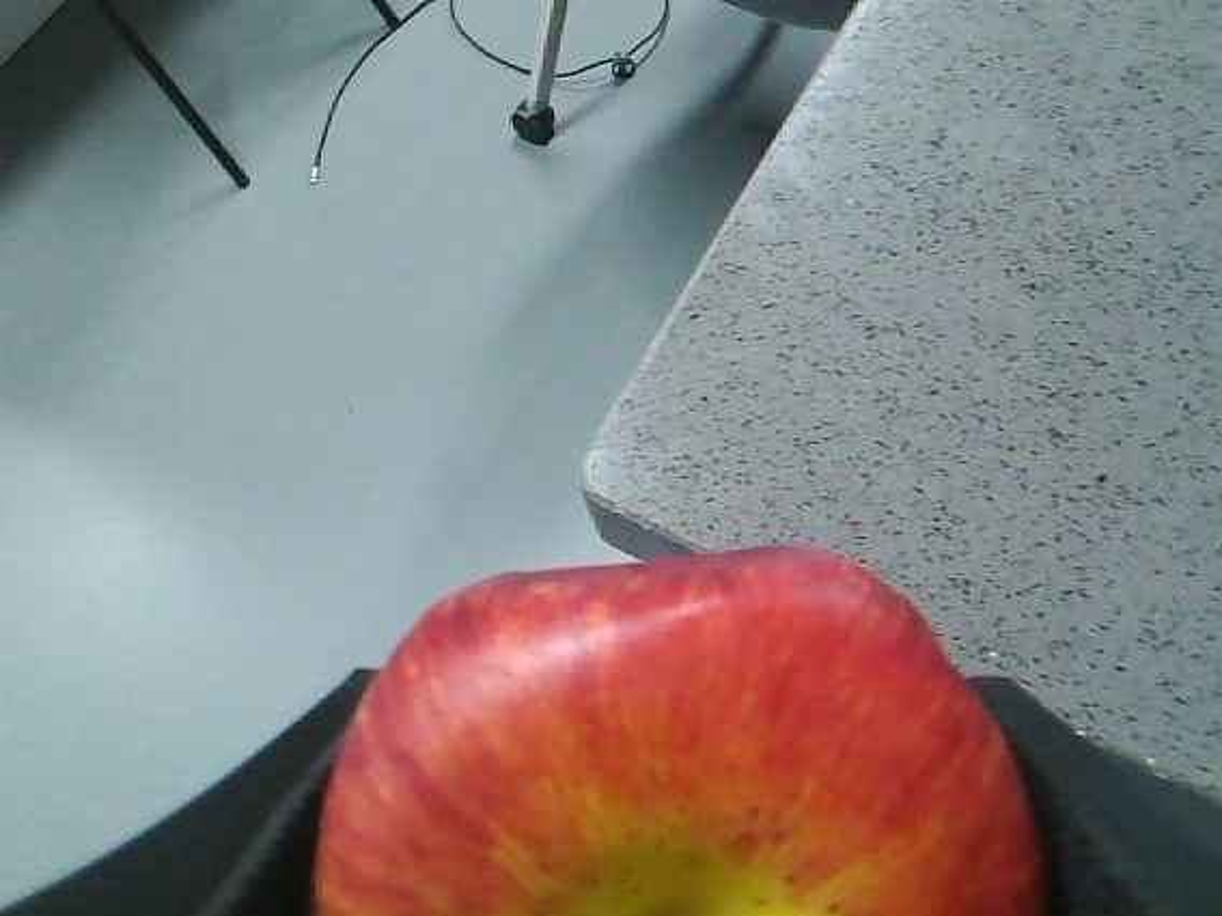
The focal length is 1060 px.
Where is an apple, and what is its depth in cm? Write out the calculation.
Pixel: (679, 798)
Edges: (328, 790), (1022, 790)
Apparent size = 1022 - 328 = 694 px
Physical size ≈ 5.8 cm
Depth = focal length · physical size / apparent size = 1060 · 5.8 / 694 = 8.9 cm
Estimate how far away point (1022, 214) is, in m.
0.37
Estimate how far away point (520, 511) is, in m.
1.25
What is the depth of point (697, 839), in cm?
8.6
